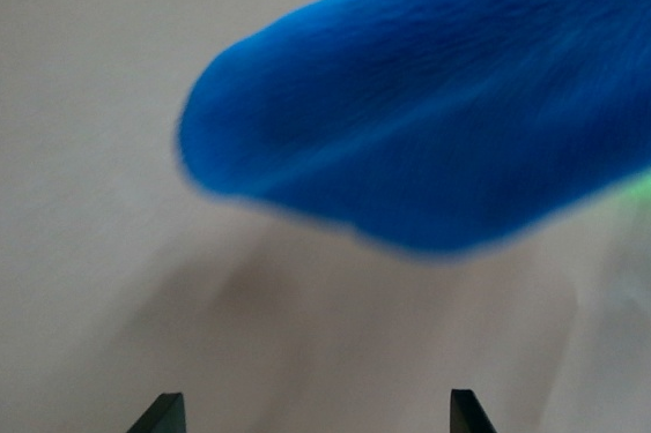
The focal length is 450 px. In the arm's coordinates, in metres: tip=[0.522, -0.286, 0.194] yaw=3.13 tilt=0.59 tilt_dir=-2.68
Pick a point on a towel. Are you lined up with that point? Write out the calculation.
Towel: at (435, 105)
Where the gripper would land: (197, 354)
Offset right in the image ≈ 0.039 m
Offset up in the image ≈ 0.113 m
Image right, in the arm's axes = (cos(yaw), sin(yaw)) = (cos(3.13), sin(3.13)) = (-1.000, 0.012)
Image up, in the arm's axes = (-sin(yaw), cos(yaw)) = (-0.012, -1.000)
Move = offset right · image right + offset up · image up = 0.039 · (-1.000, 0.012) + 0.113 · (-0.012, -1.000) = (-0.040, -0.113) m
Target = tip + move = (0.522, -0.286) + (-0.040, -0.113) = (0.482, -0.399) m
Length of the move = √((-0.040)² + (-0.113)²) = 0.120 m
Lined up (within 0.02 m)? 0.120 ≥ 0.02, so no
